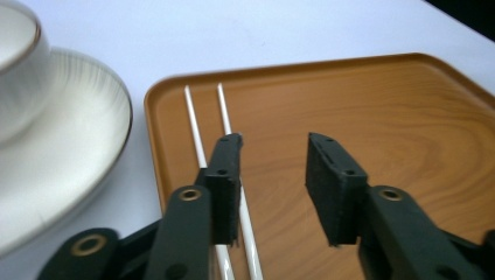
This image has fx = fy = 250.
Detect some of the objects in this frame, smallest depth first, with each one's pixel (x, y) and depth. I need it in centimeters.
white bowl: [26, 67], 13.9 cm
white chopstick: [225, 268], 14.6 cm
white chopstick: [255, 266], 14.9 cm
white plate: [57, 162], 17.0 cm
brown wooden tray: [417, 125], 25.6 cm

